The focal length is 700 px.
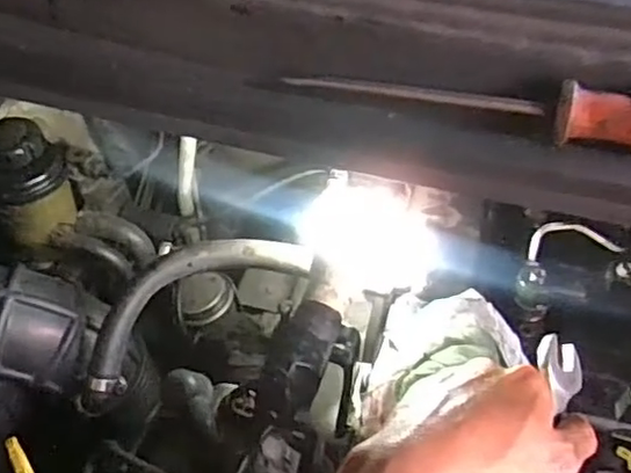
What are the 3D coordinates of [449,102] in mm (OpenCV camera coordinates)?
(61, -62, 325)

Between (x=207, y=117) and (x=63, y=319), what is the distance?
27.5 centimetres

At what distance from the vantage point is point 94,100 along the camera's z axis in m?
0.38

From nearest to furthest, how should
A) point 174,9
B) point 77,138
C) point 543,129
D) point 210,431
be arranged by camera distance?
point 543,129, point 174,9, point 210,431, point 77,138

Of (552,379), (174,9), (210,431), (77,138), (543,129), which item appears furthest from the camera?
(77,138)

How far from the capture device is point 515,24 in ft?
1.02

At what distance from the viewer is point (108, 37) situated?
367mm

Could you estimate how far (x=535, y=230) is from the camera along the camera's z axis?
597 millimetres

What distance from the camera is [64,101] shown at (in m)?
0.39

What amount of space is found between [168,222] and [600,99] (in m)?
0.66

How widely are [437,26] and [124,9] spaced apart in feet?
0.53

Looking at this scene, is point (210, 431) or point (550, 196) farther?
point (210, 431)

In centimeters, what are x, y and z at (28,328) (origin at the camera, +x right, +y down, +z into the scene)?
(-22.8, 7.3, 54.2)

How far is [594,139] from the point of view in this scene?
0.30 metres

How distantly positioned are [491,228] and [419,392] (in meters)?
0.24

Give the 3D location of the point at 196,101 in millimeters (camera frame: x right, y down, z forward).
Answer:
(-62, -71, 359)

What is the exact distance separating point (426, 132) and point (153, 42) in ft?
0.49

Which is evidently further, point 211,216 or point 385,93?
point 211,216

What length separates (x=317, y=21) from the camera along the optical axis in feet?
1.08

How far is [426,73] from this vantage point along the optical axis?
0.32m

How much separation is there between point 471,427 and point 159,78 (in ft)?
0.79

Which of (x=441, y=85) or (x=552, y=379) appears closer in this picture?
(x=441, y=85)

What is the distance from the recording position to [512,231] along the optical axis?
2.004 feet
